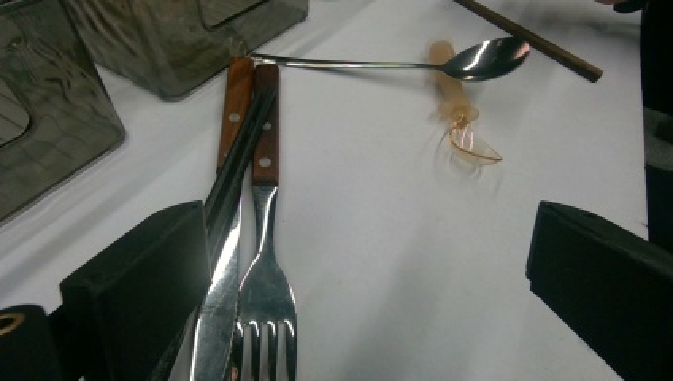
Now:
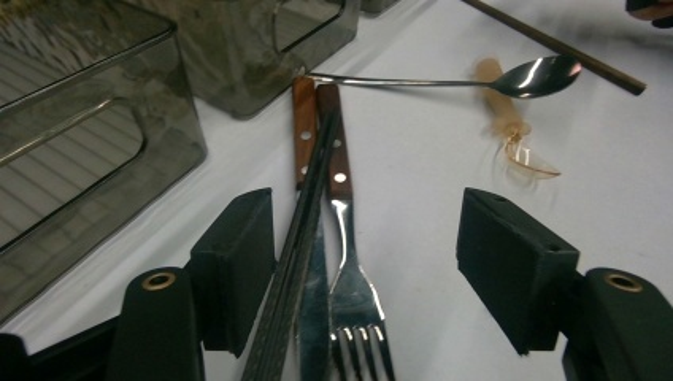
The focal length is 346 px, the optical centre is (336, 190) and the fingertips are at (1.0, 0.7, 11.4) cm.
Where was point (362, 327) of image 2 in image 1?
[272, 323]
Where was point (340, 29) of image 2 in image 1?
[287, 7]
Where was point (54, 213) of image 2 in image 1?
out of view
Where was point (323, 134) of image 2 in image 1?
[250, 116]
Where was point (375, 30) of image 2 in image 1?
[329, 11]
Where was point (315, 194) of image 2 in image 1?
[233, 179]
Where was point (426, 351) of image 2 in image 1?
[338, 349]
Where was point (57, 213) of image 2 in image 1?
out of view
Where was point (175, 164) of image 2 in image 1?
[85, 146]
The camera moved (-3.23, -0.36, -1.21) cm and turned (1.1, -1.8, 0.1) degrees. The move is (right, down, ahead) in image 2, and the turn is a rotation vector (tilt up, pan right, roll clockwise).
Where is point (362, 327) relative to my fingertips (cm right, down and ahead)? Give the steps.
Match in image 1: (272, 323)
Lens distortion: small
Without the rotation = (272, 323) rotated by (-1.1, 1.8, -0.1) degrees = (283, 330)
Shift in x = 283 − 362 = -79 px
Pixels from centre = 283 − 336 = -53 px
Depth = (focal length × move right − pixels from centre × move ahead) ÷ shift = (346 × (-3.23) − (-53) × (-1.21)) ÷ (-79) = (-1117.58 − 64.13) ÷ (-79) = -1181.71 ÷ (-79) = 15.0 cm
Right of the camera = (x − centre x) × depth ÷ focal length = (362 − 336) × 15.0 ÷ 346 = 1.1 cm
Down from the camera = (y − centre y) × depth ÷ focal length = (327 − 190) × 15.0 ÷ 346 = 5.9 cm
From the fingertips = (right, down, depth) − fingertips = (1.1, 5.9, 15.0) − (1.0, 0.7, 11.4) = (0.1, 5.2, 3.6) cm
Between the fingers? no
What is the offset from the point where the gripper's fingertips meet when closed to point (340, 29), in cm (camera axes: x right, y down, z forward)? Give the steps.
Match in image 1: (287, 7)
Lens distortion: small
Without the rotation = (287, 7) rotated by (-1.1, 1.8, -0.1) degrees = (298, 16)
Shift in x = 298 − 340 = -42 px
Pixels from centre = 298 − 336 = -38 px
Depth = (focal length × move right − pixels from centre × move ahead) ÷ shift = (346 × (-3.23) − (-38) × (-1.21)) ÷ (-42) = (-1117.58 − 45.98) ÷ (-42) = -1163.56 ÷ (-42) = 27.7 cm
Right of the camera = (x − centre x) × depth ÷ focal length = (340 − 336) × 27.7 ÷ 346 = 0.3 cm
Down from the camera = (y − centre y) × depth ÷ focal length = (29 − 190) × 27.7 ÷ 346 = -12.9 cm
From the fingertips = (right, down, depth) − fingertips = (0.3, -12.9, 27.7) − (1.0, 0.7, 11.4) = (-0.7, -13.6, 16.3) cm
Between the fingers? no
